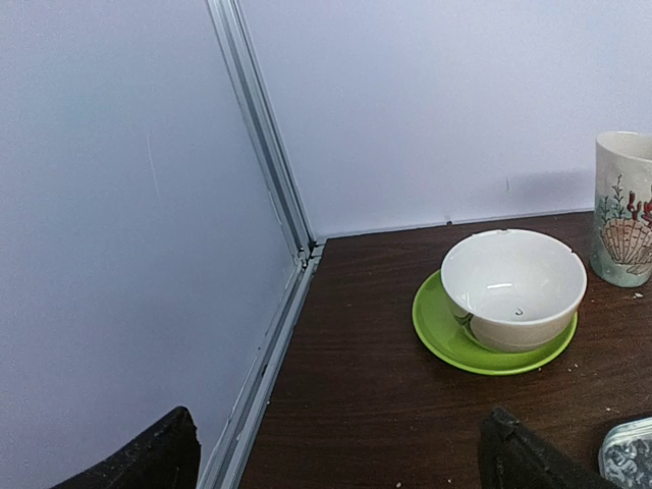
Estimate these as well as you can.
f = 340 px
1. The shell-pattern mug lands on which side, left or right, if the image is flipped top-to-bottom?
right
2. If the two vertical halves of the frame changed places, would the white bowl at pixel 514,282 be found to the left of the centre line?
yes
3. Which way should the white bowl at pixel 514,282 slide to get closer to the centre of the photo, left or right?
left
